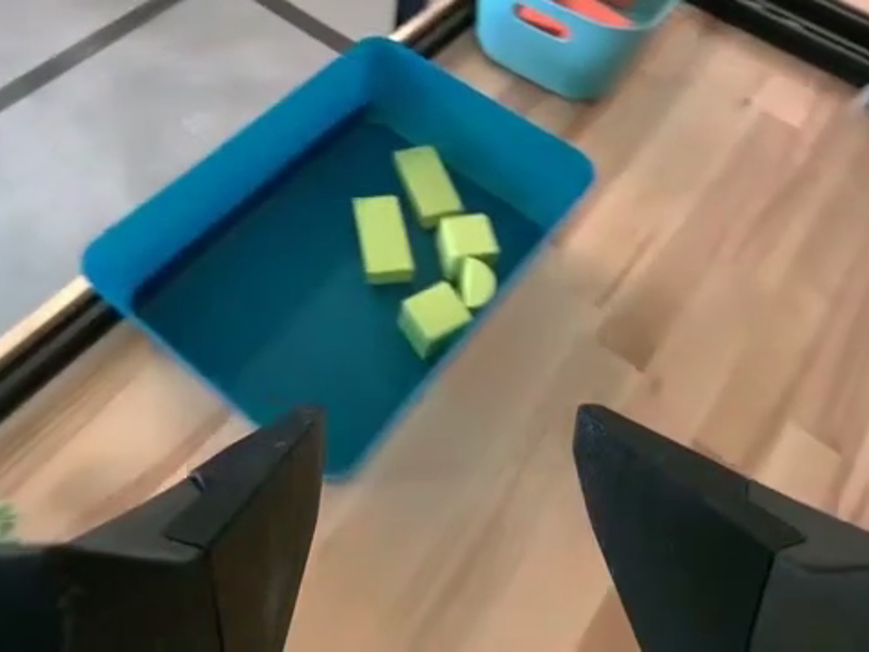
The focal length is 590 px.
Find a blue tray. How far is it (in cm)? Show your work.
Pixel: (225, 268)
Opposite edges: (206, 378), (455, 79)
Size in pixels = sqrt((455 - 206)^2 + (378 - 79)^2) = 389 px
True size ≈ 25.2 cm
Depth = focal length * true size / size in pixels = 590 * 25.2 / 389 = 38.2 cm
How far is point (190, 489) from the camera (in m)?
0.071
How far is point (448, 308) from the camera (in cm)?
35.0
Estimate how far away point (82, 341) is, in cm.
35.3
